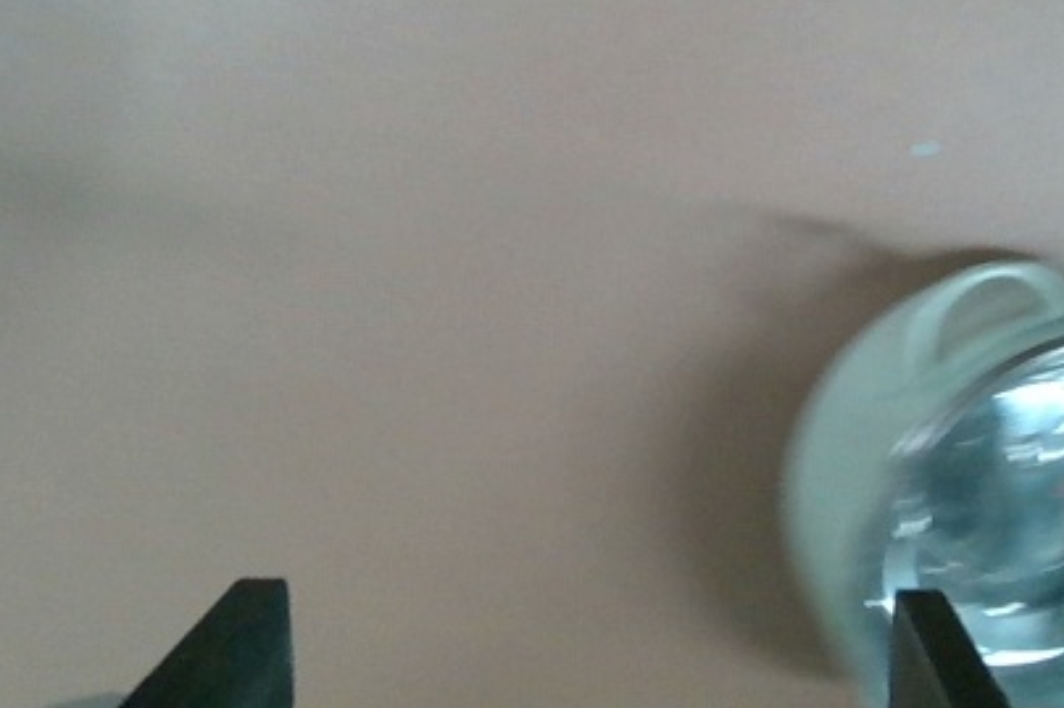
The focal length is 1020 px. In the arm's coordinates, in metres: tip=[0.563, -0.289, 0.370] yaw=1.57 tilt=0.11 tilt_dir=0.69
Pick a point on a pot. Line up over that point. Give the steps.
Pot: at (859, 469)
Where the gripper would land: (587, 254)
Error right in the picture ≈ 0.117 m
Error up in the picture ≈ -0.082 m
Picture right, in the arm's axes = (cos(yaw), sin(yaw)) = (cos(1.57), sin(1.57)) = (0.001, 1.000)
Picture up, in the arm's axes = (-sin(yaw), cos(yaw)) = (-1.000, 0.001)
Move = error right · picture right + error up · picture up = 0.117 · (0.001, 1.000) + (-0.082) · (-1.000, 0.001) = (0.082, 0.117) m
Goal = tip + move = (0.563, -0.289) + (0.082, 0.117) = (0.645, -0.172) m
Distance to move = √(0.082² + 0.117²) = 0.143 m
Already lined up (within 0.02 m)? 0.143 ≥ 0.02, so no
